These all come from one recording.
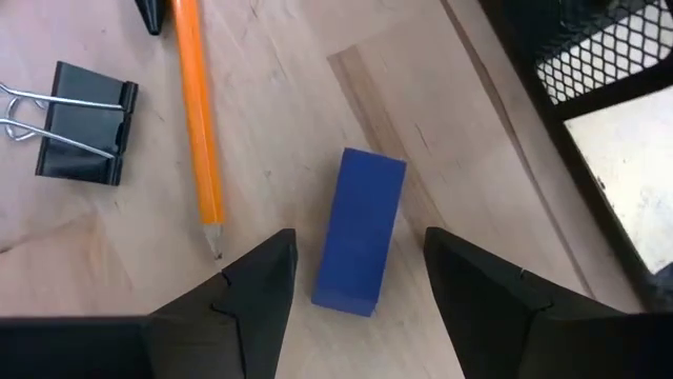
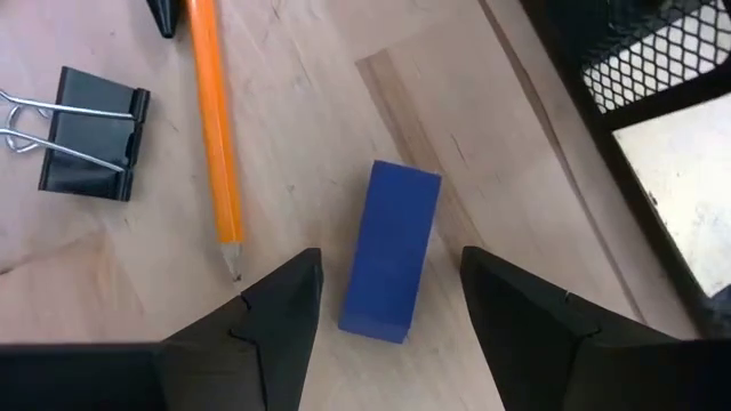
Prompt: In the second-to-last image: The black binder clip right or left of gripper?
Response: left

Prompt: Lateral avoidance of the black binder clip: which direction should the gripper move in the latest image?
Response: right

